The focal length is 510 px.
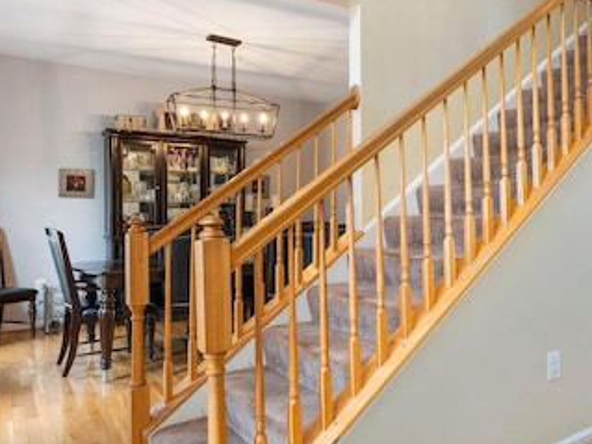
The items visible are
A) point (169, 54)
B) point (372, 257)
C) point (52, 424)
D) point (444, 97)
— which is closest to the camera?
point (444, 97)

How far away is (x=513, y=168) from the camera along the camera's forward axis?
2.53 m

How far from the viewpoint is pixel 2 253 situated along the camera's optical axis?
5.58 m

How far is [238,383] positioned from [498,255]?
1293 mm

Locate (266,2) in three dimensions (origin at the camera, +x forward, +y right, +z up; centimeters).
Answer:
(385, -18, 162)

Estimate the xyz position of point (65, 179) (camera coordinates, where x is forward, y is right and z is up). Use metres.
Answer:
(5.77, -2.24, 0.44)

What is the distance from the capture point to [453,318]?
188 cm

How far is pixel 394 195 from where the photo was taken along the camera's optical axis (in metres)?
3.00

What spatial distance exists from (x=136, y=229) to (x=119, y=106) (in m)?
3.92

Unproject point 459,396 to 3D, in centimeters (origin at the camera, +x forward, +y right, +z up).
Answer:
(192, 64, -68)

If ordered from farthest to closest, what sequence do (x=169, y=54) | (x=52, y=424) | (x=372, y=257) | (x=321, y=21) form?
(x=169, y=54)
(x=321, y=21)
(x=52, y=424)
(x=372, y=257)

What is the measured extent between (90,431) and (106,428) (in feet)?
0.25

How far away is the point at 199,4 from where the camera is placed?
4.00 meters

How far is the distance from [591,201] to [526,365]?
0.87 meters

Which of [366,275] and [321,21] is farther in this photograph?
[321,21]

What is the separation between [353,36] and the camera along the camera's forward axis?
2.93 m

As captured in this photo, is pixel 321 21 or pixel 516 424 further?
pixel 321 21

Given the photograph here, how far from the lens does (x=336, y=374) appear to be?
6.61 ft

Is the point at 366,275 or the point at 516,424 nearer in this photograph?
the point at 516,424

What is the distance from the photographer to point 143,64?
569cm

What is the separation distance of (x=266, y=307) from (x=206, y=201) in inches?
26.2

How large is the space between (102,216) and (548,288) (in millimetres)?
4959

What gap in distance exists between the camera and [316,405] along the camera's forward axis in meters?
2.01
